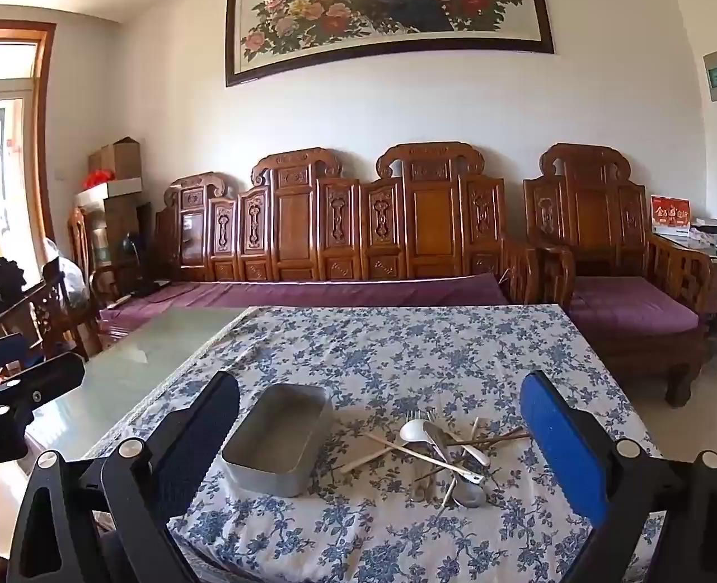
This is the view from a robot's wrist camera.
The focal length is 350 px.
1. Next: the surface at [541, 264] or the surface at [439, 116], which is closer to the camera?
It's the surface at [541, 264].
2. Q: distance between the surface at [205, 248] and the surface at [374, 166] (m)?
~1.12 m
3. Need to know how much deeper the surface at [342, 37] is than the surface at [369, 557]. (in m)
Just about 1.14 m.
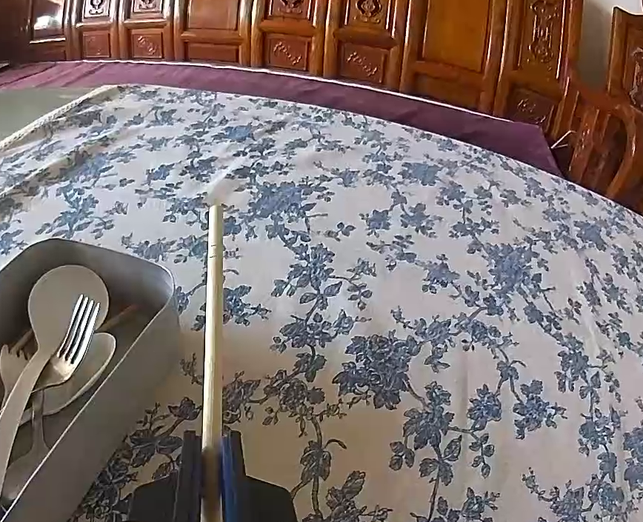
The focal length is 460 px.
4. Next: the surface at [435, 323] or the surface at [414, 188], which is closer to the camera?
It's the surface at [435, 323].
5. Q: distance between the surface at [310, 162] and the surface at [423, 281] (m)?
~0.22 m
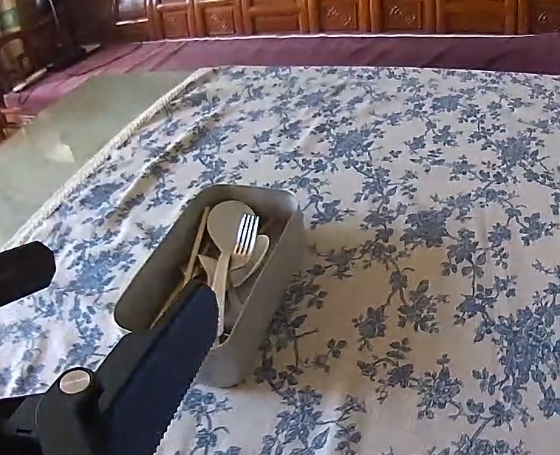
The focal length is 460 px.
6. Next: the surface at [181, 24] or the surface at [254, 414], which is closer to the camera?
It's the surface at [254, 414].
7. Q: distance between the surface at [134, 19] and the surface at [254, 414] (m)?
~1.91 m
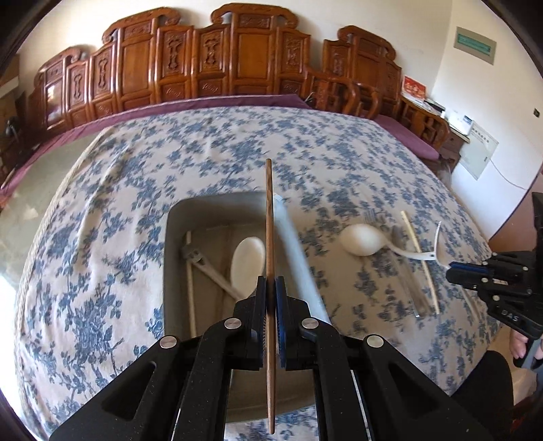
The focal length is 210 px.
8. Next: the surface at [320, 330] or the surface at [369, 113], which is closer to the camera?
It's the surface at [320, 330].
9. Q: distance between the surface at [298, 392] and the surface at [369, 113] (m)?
~1.01 m
